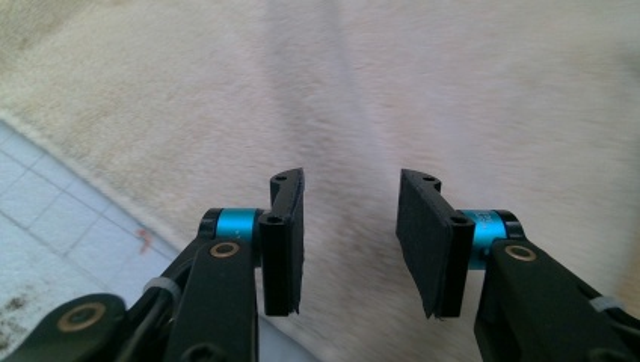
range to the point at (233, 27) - 184 millimetres.
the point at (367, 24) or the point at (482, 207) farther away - The point at (367, 24).
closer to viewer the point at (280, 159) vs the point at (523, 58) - The point at (280, 159).
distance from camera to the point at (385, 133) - 145 millimetres.
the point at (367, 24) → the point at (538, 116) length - 98 millimetres.
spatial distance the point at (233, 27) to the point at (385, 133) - 109 millimetres.
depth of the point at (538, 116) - 146 millimetres.
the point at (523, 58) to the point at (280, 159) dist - 132 millimetres.
